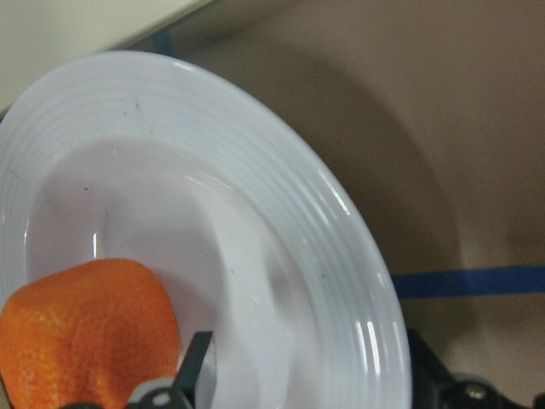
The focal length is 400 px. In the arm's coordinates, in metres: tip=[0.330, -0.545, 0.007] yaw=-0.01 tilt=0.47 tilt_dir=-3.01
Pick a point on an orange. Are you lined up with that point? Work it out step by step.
Orange: pixel (89, 331)
Where the gripper would land: (303, 347)
Error right in the image ≈ -0.062 m
Error up in the image ≈ 0.017 m
Image right, in the arm's axes = (cos(yaw), sin(yaw)) = (cos(-0.01), sin(-0.01)) = (1.000, -0.010)
Image up, in the arm's axes = (-sin(yaw), cos(yaw)) = (0.010, 1.000)
Move = error right × image right + error up × image up = -0.062 × (1.000, -0.010) + 0.017 × (0.010, 1.000) = (-0.062, 0.018) m
Goal = tip + move = (0.330, -0.545) + (-0.062, 0.018) = (0.268, -0.527) m
Length of the move = √((-0.062)² + 0.018²) = 0.065 m
Lined up (within 0.02 m)? 0.065 ≥ 0.02, so no
